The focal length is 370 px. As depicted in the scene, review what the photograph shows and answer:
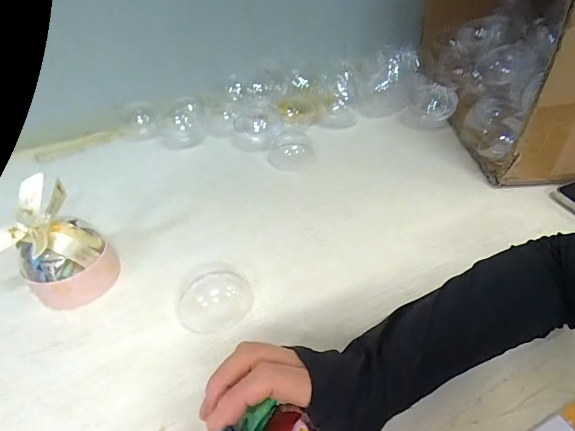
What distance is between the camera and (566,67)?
38.1cm

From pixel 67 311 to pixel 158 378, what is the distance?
13.7 cm

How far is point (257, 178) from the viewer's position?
56.8 cm

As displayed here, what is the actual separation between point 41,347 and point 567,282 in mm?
491

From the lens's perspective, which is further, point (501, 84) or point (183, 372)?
point (501, 84)

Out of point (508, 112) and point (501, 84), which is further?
point (501, 84)

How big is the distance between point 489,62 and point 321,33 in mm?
298

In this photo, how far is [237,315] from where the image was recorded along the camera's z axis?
0.379m

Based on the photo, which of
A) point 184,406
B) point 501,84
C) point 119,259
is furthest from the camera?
point 501,84

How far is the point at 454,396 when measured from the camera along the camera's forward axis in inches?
11.86

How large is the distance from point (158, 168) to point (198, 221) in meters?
0.147

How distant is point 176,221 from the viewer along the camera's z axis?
50.0cm

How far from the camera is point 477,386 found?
0.306 meters

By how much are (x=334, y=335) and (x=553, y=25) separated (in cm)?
64.3

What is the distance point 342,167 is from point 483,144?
21.1 cm

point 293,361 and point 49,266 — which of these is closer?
point 293,361

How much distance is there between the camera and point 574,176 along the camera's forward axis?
480 millimetres

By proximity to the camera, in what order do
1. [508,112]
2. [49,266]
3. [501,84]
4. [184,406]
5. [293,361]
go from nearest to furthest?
[293,361] → [184,406] → [49,266] → [508,112] → [501,84]

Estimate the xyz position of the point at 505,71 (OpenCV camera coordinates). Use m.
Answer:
(0.352, -0.232, 0.572)

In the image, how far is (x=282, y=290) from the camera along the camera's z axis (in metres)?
0.403

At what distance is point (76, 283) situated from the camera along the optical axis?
38.5 cm

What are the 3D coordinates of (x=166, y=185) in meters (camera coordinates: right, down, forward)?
(-0.180, -0.045, 0.558)

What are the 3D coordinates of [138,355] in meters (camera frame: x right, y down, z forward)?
(-0.141, 0.133, 0.355)
